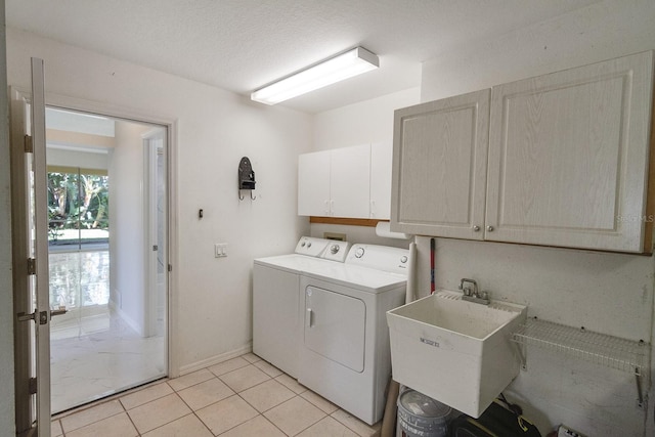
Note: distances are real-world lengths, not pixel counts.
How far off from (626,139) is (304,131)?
2.84m

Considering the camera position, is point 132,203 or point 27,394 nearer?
point 27,394

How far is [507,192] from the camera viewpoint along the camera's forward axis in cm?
156

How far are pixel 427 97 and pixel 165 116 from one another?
2011 millimetres

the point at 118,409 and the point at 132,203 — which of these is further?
the point at 132,203

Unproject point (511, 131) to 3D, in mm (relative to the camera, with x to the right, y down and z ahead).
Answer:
(882, -418, 1539)

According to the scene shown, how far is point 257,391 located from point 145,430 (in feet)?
2.56

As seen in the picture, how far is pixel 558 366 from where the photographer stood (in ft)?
5.54

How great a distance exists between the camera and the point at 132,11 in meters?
1.72

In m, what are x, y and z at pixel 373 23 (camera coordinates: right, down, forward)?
(0.26, -1.09, 1.80)

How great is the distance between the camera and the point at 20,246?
1.69 m

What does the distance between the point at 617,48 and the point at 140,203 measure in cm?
399

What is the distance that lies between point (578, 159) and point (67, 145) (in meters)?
6.15

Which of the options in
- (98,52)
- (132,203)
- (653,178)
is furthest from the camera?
(132,203)

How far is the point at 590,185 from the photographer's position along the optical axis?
1.33 metres

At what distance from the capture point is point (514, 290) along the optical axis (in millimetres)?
1851

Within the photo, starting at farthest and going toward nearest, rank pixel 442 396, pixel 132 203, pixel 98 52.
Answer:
1. pixel 132 203
2. pixel 98 52
3. pixel 442 396

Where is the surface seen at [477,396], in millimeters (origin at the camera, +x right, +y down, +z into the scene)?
(644, 765, 1377)

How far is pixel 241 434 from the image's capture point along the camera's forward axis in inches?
81.7

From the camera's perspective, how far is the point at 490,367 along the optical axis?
147cm

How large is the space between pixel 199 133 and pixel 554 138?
2523mm

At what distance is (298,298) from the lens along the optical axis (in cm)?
264
